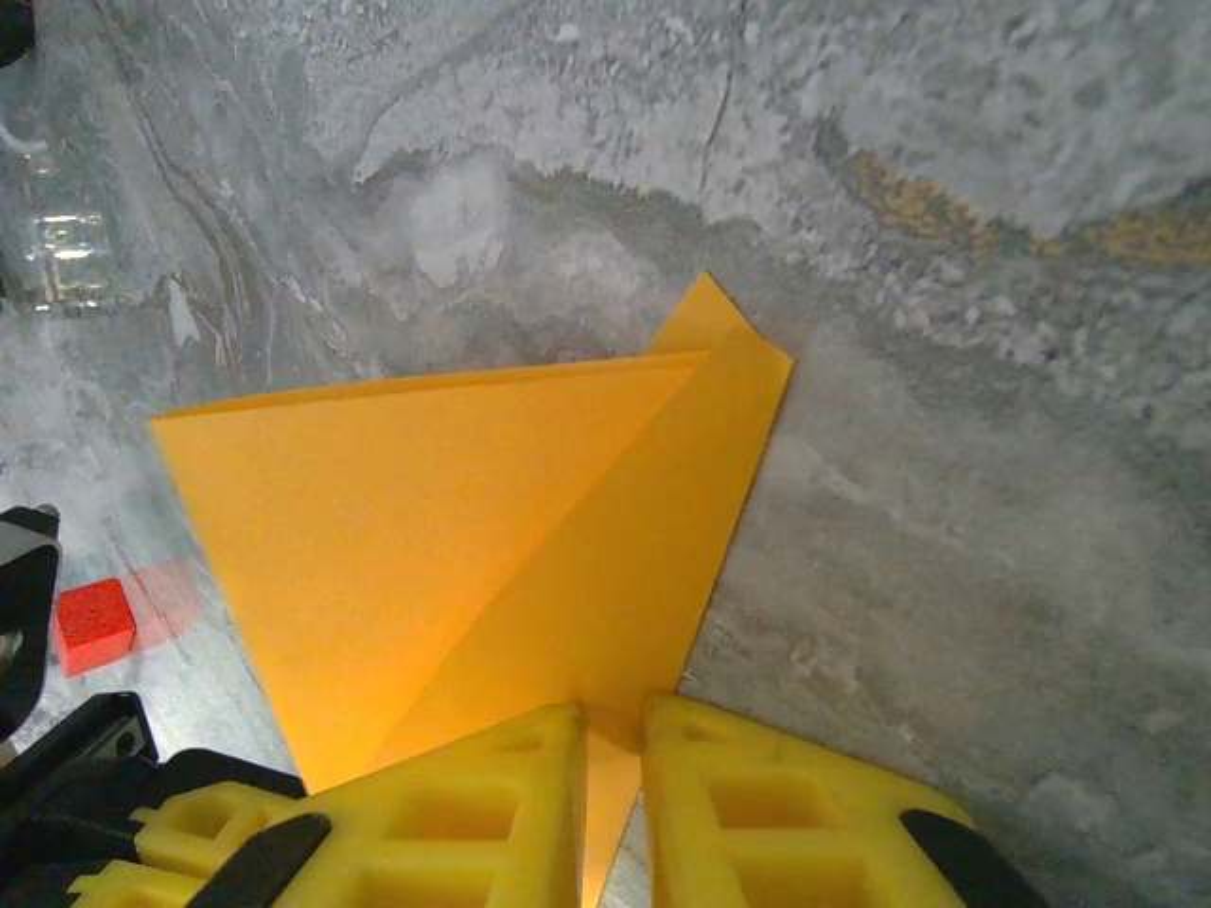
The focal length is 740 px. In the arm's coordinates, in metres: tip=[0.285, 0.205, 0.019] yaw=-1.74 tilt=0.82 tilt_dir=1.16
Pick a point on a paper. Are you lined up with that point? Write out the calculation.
Paper: at (447, 557)
Going straight down, the gripper lands at: (616, 734)
Offset right in the image ≈ -0.022 m
Offset up in the image ≈ 0.021 m
Image right, in the arm's axes = (cos(yaw), sin(yaw)) = (cos(-1.74), sin(-1.74)) = (-0.168, -0.986)
Image up, in the arm's axes = (-sin(yaw), cos(yaw)) = (0.986, -0.168)
Move = offset right × image right + offset up × image up = -0.022 × (-0.168, -0.986) + 0.021 × (0.986, -0.168) = (0.024, 0.018) m
Target = tip + move = (0.285, 0.205) + (0.024, 0.018) = (0.309, 0.223) m
Distance to move = √(0.024² + 0.018²) = 0.030 m
Lined up (within 0.02 m)? 0.030 ≥ 0.02, so no
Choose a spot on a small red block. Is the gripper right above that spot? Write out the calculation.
Small red block: at (95, 623)
Going straight down, the gripper lands at: (616, 734)
Offset right in the image ≈ -0.353 m
Offset up in the image ≈ -0.109 m (as if seen from straight overhead; perspective puts the point's pixel above the landing spot)
Image right, in the arm's axes = (cos(yaw), sin(yaw)) = (cos(-1.74), sin(-1.74)) = (-0.168, -0.986)
Image up, in the arm's axes = (-sin(yaw), cos(yaw)) = (0.986, -0.168)
Move = offset right × image right + offset up × image up = -0.353 × (-0.168, -0.986) + (-0.109) × (0.986, -0.168) = (-0.048, 0.366) m
Target = tip + move = (0.285, 0.205) + (-0.048, 0.366) = (0.237, 0.571) m
Distance to move = √((-0.048)² + 0.366²) = 0.369 m
Lined up (within 0.02 m)? 0.369 ≥ 0.02, so no
